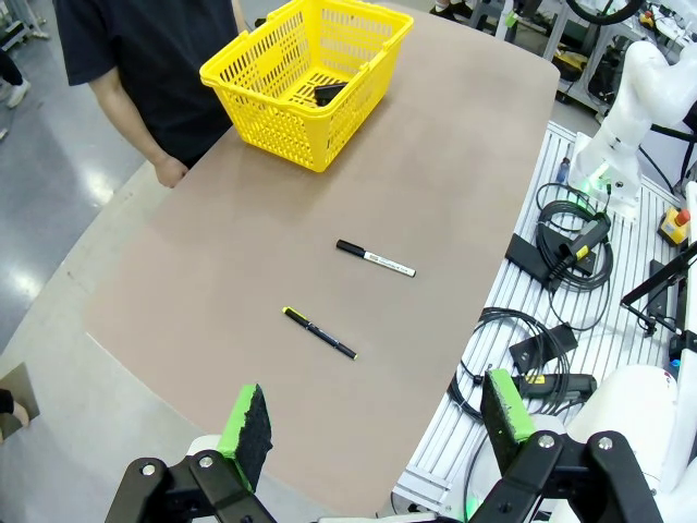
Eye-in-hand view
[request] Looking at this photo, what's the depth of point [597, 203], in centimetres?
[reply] The distance from the camera to point [597, 203] is 86.4 centimetres.
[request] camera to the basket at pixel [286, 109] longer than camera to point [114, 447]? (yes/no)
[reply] no
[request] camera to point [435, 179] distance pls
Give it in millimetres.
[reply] Measured from the camera, point [435, 179] is 715 millimetres away.
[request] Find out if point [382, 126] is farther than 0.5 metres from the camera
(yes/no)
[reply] yes
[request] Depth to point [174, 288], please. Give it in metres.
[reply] The estimated depth of point [174, 288] from the camera is 0.617 metres.
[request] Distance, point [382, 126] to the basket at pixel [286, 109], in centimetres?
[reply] The straight-line distance between point [382, 126] and the basket at pixel [286, 109] is 28.8 centimetres.
